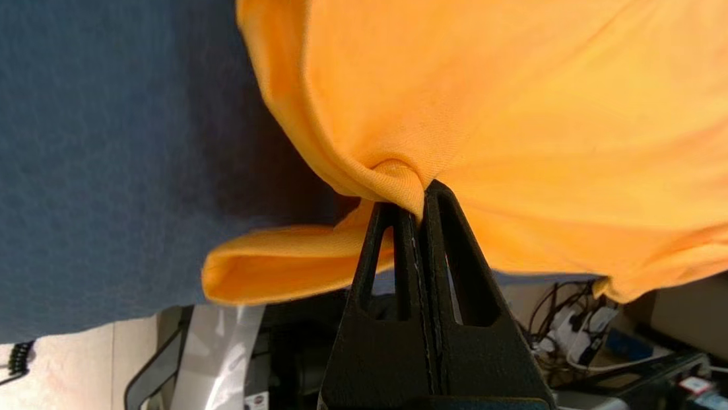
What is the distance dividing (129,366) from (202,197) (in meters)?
0.673

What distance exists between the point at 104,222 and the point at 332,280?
0.297ft

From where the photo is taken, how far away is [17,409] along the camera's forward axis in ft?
2.132

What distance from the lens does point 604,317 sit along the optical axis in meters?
1.322

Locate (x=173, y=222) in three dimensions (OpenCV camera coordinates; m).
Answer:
(-0.079, 0.007, 0.180)

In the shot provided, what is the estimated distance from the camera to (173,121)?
160 mm

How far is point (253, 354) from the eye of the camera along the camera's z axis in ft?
1.971

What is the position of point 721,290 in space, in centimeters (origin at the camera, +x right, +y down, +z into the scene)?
(100.9, 24.2, 117.8)

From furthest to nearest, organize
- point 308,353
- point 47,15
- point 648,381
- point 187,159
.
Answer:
point 308,353 > point 648,381 > point 187,159 > point 47,15

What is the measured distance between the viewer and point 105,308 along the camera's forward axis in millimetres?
199

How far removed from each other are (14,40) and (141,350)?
2.300 feet

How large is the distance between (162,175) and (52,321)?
9.2 centimetres

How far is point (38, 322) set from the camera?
19.1 cm

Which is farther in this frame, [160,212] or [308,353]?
[308,353]

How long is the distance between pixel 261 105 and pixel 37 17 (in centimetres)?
7.3

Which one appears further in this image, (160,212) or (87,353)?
(87,353)

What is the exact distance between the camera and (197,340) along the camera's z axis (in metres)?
0.534

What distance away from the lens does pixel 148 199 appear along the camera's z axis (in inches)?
6.69

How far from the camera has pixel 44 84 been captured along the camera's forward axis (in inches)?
5.42

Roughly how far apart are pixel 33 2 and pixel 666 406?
684 mm

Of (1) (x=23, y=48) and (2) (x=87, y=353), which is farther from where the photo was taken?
(2) (x=87, y=353)

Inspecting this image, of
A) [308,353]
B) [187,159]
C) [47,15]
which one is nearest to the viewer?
[47,15]

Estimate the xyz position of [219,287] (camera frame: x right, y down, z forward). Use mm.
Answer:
(-56, 32, 168)
